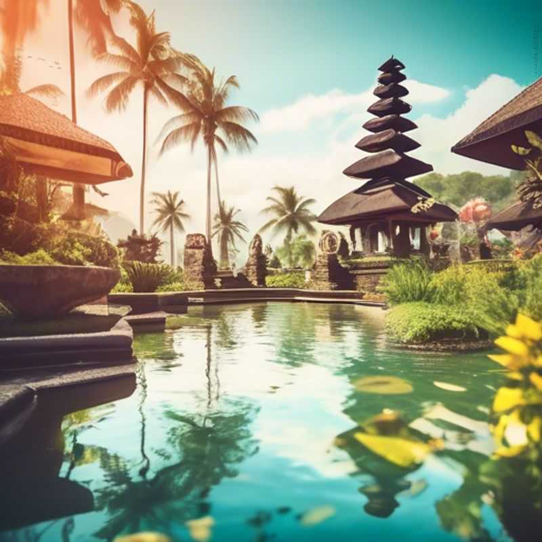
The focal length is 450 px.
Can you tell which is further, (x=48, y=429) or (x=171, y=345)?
(x=171, y=345)

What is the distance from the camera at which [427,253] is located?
85.7ft

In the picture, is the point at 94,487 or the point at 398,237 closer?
the point at 94,487

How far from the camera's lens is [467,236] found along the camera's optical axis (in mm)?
37281

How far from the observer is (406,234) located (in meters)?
25.9

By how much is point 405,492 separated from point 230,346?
5077 mm

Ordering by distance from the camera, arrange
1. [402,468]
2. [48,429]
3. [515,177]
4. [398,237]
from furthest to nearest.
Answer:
[515,177], [398,237], [48,429], [402,468]

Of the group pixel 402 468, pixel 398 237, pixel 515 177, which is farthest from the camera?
pixel 515 177

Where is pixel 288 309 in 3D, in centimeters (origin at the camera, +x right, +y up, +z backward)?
(63, -133, -1570)

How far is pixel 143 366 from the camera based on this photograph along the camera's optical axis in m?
5.62

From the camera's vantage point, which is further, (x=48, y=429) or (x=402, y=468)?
(x=48, y=429)

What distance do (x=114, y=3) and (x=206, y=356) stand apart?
21.0 metres

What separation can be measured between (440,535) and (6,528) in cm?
195

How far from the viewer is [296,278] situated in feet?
84.3

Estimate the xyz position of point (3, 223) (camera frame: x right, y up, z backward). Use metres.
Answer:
(-3.90, 0.69, -6.56)

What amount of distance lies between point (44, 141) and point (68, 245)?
7.66 ft

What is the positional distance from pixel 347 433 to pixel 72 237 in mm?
6258

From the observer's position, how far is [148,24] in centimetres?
2598

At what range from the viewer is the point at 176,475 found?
2580 mm

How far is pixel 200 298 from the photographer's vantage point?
1917cm

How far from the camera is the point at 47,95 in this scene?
24.0 meters

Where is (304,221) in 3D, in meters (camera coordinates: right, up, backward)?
(3.13, 4.58, -42.06)

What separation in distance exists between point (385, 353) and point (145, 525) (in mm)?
4782
